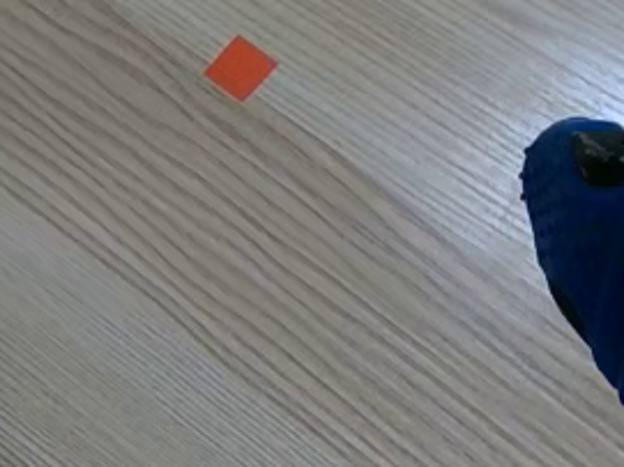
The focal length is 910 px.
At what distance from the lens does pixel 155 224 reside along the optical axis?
0.317 meters

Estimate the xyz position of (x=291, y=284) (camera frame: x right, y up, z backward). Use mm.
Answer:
(-7, -17, -313)

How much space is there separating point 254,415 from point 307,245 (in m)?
0.059

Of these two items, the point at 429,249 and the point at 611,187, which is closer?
the point at 611,187

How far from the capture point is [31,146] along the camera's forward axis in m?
0.322

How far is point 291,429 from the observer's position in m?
0.304

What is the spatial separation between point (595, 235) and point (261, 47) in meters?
0.242

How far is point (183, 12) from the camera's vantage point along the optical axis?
33.2 centimetres

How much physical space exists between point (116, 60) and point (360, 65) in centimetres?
9.1

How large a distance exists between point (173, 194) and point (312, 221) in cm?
5.0

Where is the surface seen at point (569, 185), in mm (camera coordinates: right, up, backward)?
(30, 6, -107)

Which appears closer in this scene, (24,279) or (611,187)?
(611,187)

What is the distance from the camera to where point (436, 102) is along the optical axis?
12.81 inches

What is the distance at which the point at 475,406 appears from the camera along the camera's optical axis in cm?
30.5

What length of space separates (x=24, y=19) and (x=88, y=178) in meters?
0.069

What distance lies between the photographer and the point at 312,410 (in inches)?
12.00

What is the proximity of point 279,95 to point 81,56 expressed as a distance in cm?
7.6

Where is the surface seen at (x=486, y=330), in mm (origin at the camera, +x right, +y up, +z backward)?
(58, -32, -310)

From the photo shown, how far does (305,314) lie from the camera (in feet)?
1.020

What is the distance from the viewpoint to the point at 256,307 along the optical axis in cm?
31.1
